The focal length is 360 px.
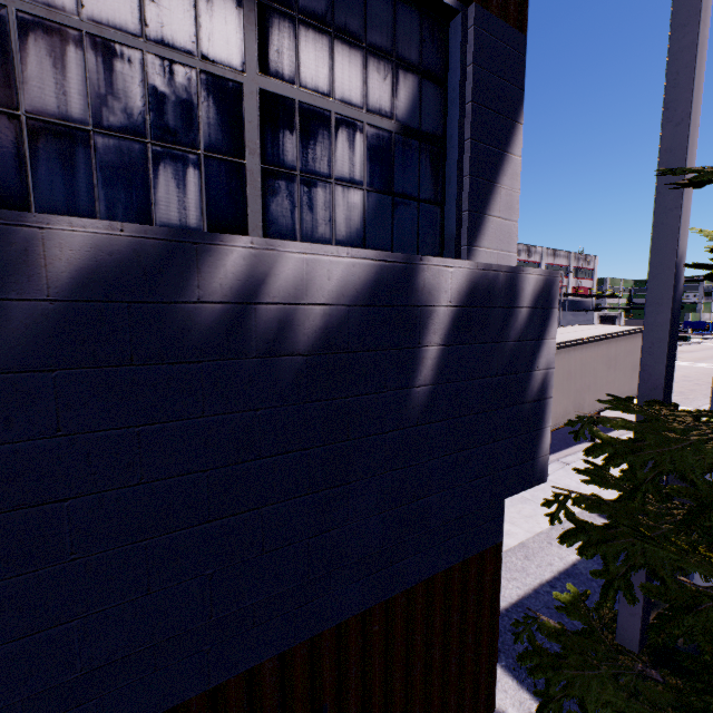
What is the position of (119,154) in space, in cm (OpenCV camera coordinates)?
(-92, -79, 139)

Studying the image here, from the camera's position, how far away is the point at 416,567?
7.41 feet

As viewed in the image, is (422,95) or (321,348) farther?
(422,95)

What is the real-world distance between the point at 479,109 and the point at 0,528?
9.57ft

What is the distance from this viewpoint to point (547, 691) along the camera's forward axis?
3004 millimetres

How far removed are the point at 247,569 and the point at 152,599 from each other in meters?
0.34

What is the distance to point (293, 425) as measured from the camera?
152 cm

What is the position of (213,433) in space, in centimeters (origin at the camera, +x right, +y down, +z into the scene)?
(-54, 29, 135)

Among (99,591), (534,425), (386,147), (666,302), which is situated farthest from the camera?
(666,302)

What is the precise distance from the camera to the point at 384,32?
6.35ft

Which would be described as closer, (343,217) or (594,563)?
(343,217)

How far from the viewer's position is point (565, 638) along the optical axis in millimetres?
3281

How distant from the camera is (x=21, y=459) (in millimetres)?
1069

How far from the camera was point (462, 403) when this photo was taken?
6.72 feet

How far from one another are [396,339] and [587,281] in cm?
7480

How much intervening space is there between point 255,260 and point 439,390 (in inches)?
45.6

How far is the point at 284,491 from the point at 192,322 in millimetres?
795

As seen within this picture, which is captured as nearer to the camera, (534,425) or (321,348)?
(321,348)

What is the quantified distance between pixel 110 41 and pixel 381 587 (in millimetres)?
2887

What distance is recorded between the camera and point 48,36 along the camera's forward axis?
49.4 inches

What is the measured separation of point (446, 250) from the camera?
229cm

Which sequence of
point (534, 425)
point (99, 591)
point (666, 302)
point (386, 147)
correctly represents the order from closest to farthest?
point (99, 591)
point (386, 147)
point (534, 425)
point (666, 302)

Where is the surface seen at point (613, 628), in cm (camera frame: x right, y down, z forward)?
(242, 257, 336)
